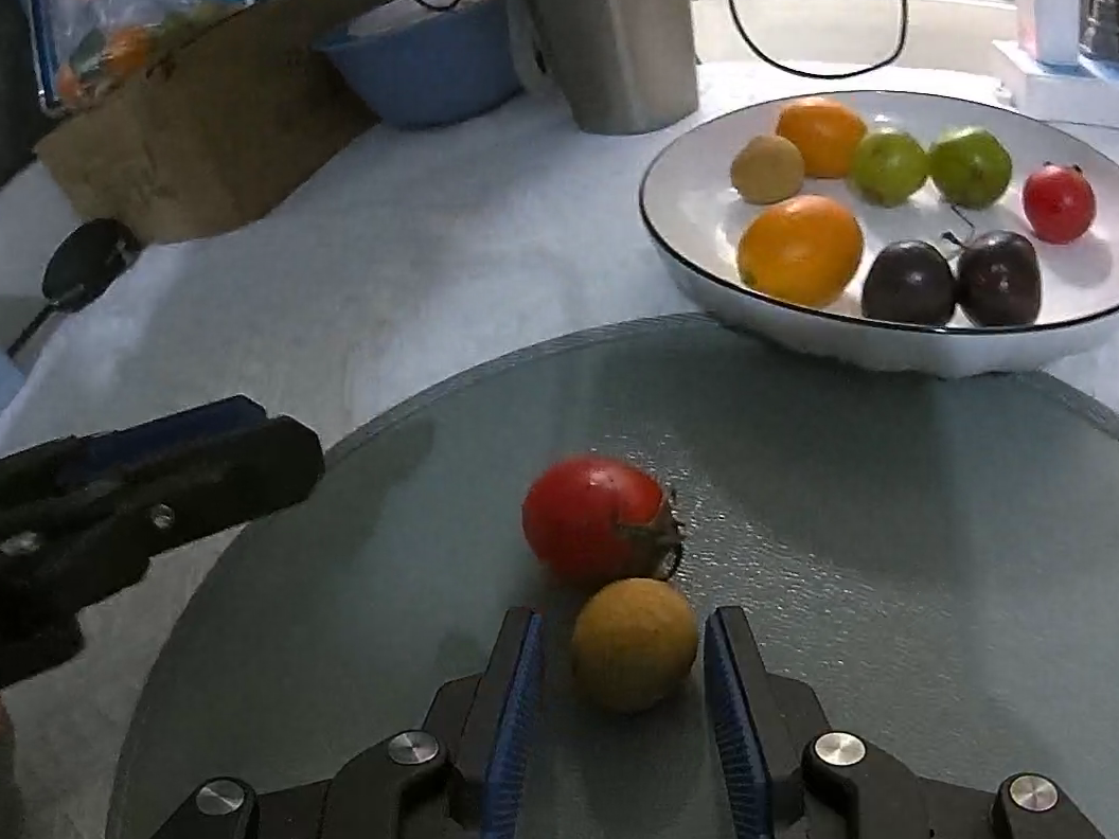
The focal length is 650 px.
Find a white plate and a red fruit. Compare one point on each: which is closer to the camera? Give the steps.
White plate: pixel (697, 218), depth ≈ 21.3 cm
Red fruit: pixel (598, 519), depth ≈ 12.6 cm
Compare the depths: 12.6 < 21.3
Closer to the camera: red fruit
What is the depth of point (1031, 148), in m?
0.198
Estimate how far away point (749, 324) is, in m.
0.167
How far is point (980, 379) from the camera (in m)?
0.158
